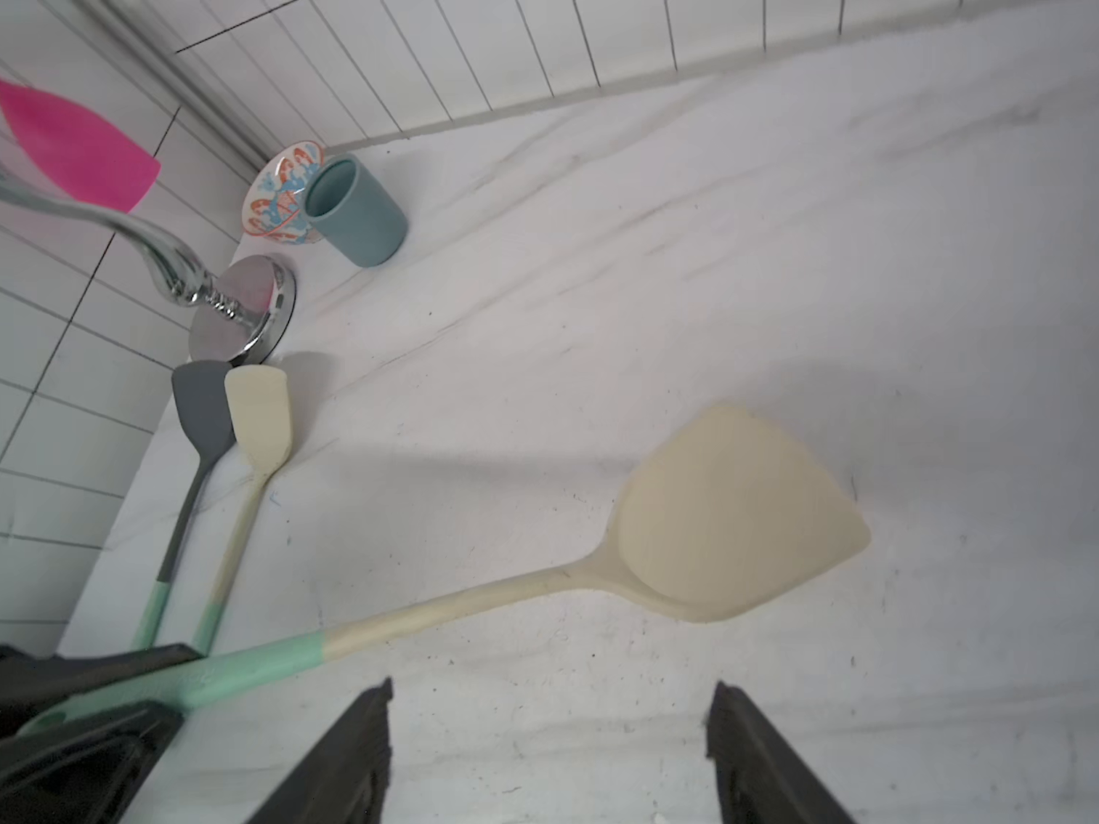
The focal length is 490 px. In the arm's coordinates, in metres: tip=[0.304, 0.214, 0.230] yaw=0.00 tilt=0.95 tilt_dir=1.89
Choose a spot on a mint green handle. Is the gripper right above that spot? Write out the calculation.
Mint green handle: pixel (211, 679)
Where the gripper would land: (704, 689)
Offset right in the image ~ -0.158 m
Offset up in the image ~ 0.003 m
Image right, in the arm's axes = (cos(yaw), sin(yaw)) = (cos(0.00), sin(0.00)) = (1.000, 0.000)
Image up, in the arm's axes = (-sin(yaw), cos(yaw)) = (0.000, 1.000)
Move = offset right * image right + offset up * image up = -0.158 * (1.000, 0.000) + 0.003 * (0.000, 1.000) = (-0.158, 0.003) m
Target = tip + move = (0.304, 0.214) + (-0.158, 0.003) = (0.146, 0.217) m
Length of the move = sqrt((-0.158)**2 + 0.003**2) = 0.158 m
Lined up (within 0.02 m)? 0.158 >= 0.02, so no
